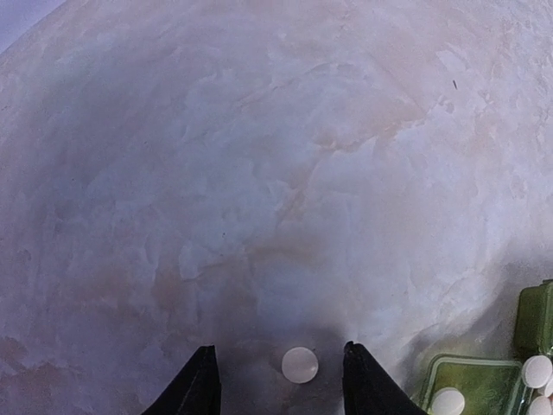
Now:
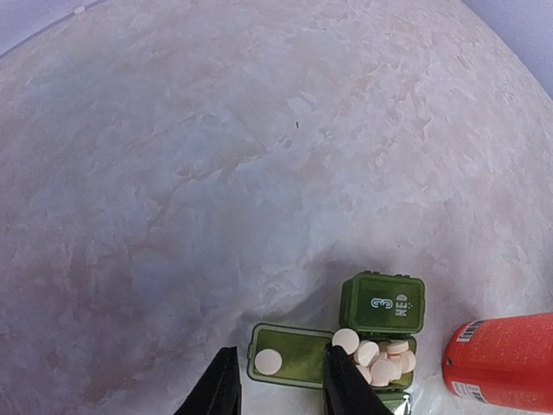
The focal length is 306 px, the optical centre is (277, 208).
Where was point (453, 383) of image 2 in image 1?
out of view
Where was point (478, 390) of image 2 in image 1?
out of view
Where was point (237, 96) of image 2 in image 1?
[376, 42]
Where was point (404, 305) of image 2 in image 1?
out of view
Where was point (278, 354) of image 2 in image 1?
[460, 393]
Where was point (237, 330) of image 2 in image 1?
[403, 362]
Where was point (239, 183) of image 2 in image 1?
[402, 158]
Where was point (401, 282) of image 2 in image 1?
out of view
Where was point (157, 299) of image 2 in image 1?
[295, 327]
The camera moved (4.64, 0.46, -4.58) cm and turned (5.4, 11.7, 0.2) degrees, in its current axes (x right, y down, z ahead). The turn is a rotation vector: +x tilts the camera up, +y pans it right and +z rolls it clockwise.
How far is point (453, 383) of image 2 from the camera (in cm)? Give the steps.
In image 1: out of view, so can't triangulate
Depth by eye ≈ 14.1 cm
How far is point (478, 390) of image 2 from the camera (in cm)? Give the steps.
In image 1: out of view, so can't triangulate
Depth by eye ≈ 12.1 cm
